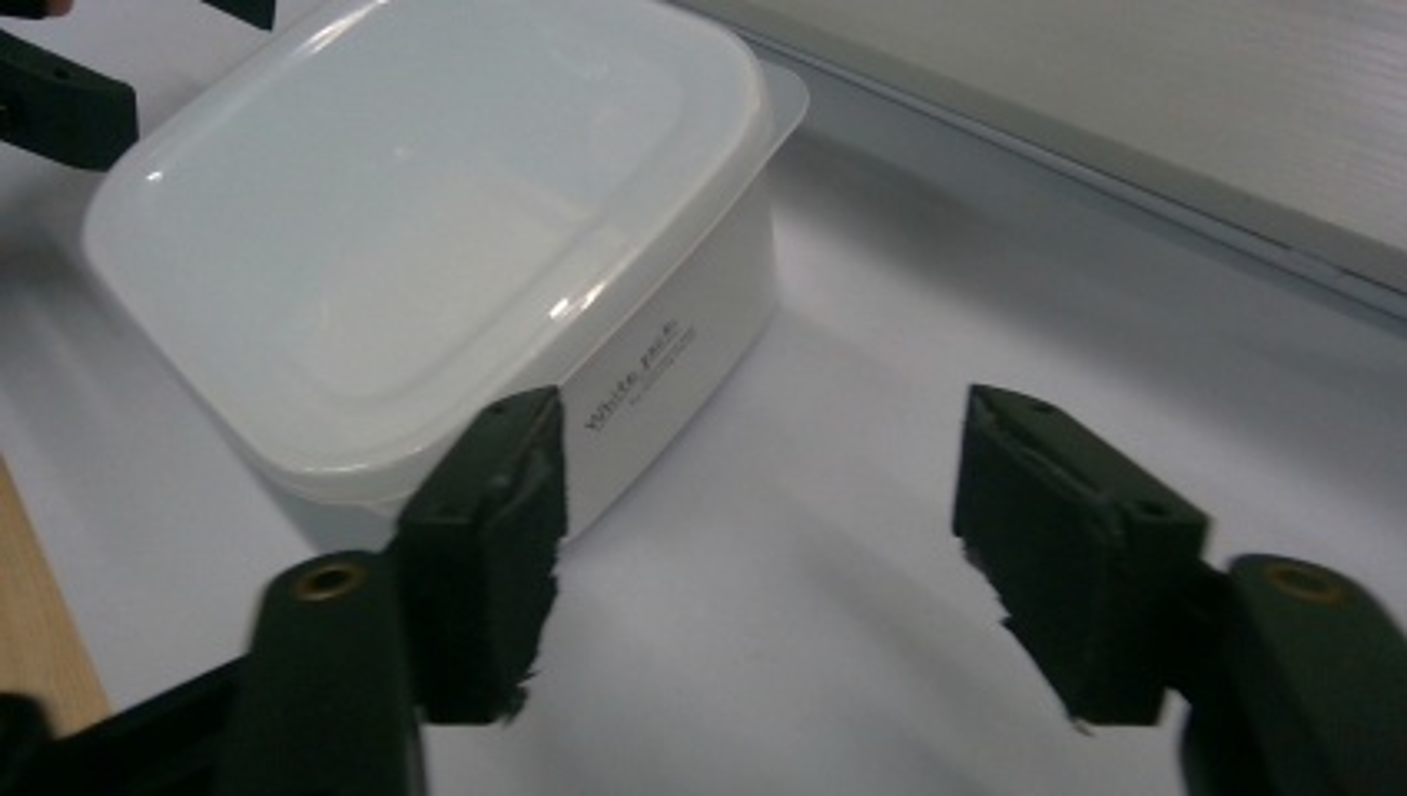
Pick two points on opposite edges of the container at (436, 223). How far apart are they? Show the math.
True size ~ 14.7 cm
Edge pixels: (89, 212), (773, 281)
Size in the image = sqrt((773 - 89)**2 + (281 - 212)**2) = 687 px
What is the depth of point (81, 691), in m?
0.170
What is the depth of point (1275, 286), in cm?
15.6
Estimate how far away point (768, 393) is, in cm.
17.0
